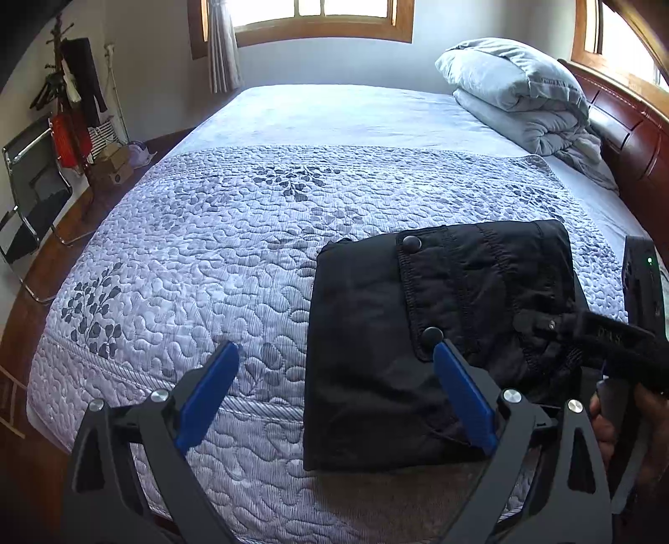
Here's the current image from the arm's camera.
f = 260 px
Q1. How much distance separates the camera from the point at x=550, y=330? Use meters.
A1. 0.154 m

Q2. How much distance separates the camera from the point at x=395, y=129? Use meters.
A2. 0.782 m

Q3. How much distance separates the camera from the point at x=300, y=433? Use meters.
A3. 0.221 m

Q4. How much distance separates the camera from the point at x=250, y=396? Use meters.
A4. 0.240 m

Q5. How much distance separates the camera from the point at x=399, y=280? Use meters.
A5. 0.235 m

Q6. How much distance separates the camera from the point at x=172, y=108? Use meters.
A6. 1.704 m

